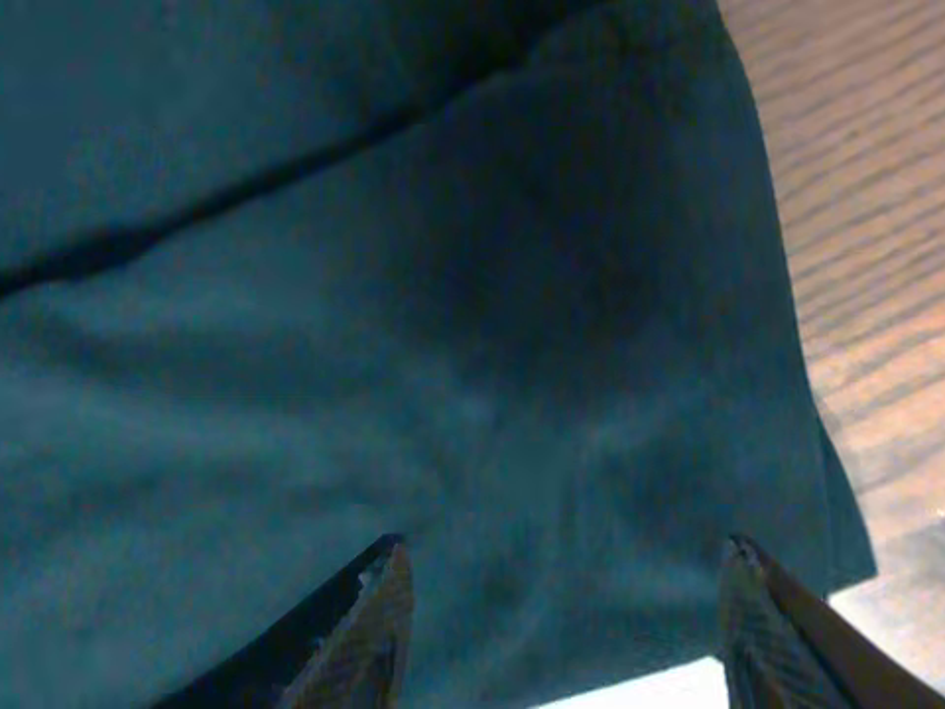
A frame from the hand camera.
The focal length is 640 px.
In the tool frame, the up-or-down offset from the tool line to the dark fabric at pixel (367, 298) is 2.3 centimeters up.
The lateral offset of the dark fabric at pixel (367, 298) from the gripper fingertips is 4.4 centimeters left.
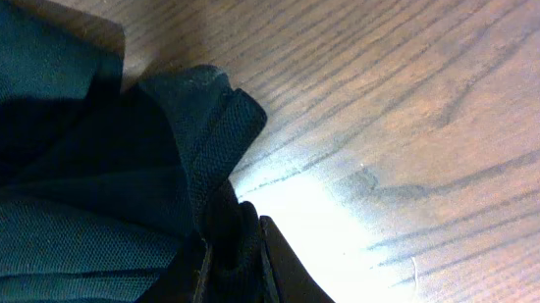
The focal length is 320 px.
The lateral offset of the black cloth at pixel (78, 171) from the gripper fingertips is 7.4 centimeters left.
